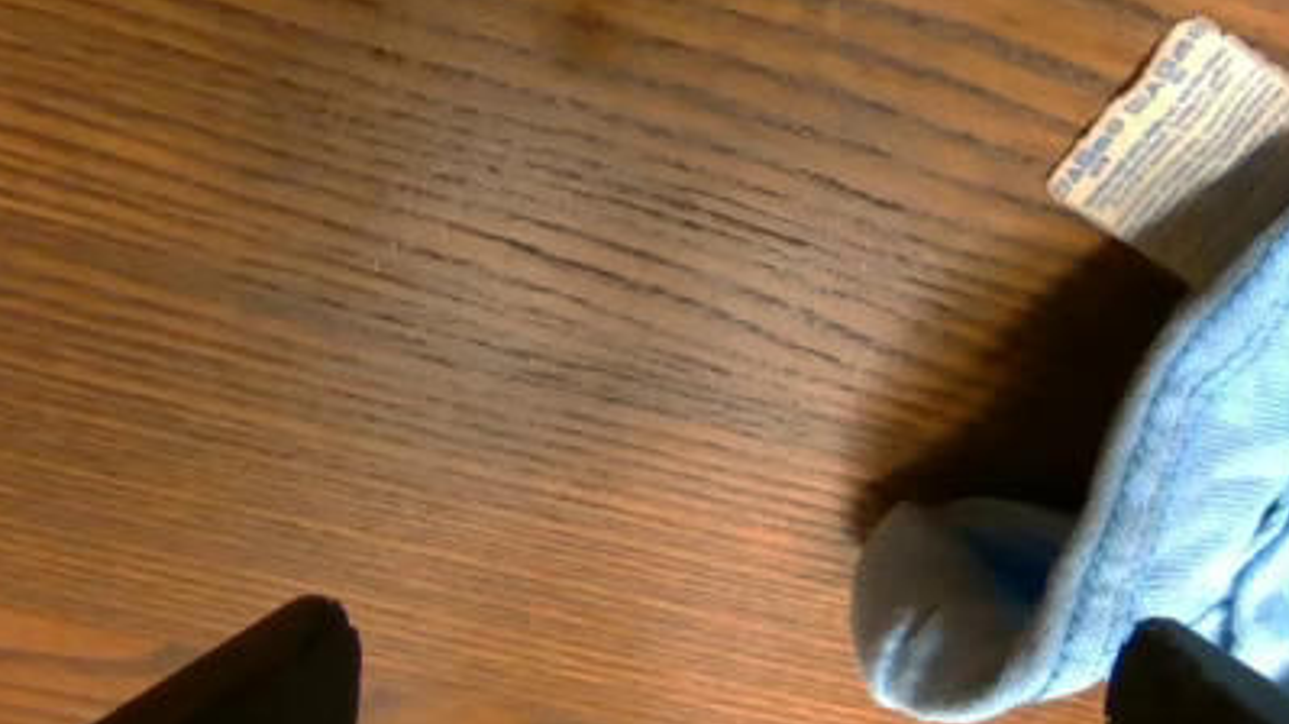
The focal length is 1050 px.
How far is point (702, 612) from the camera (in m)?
0.179
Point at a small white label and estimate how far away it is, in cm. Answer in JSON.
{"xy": [1187, 134], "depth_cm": 12.5}
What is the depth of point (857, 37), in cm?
12.0
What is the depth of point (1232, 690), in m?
0.075
